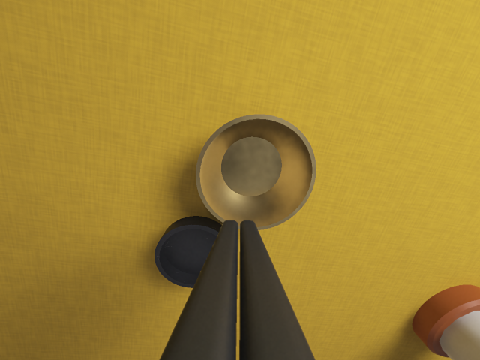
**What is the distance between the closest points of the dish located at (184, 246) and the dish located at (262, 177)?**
0.02 m.

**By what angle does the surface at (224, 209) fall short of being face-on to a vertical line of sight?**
69°.

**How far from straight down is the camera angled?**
19°.

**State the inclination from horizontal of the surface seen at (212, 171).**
57°.

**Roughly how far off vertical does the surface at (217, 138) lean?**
20°.

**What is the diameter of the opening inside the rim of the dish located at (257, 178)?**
0.07 m.

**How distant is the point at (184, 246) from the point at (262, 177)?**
0.09 m.

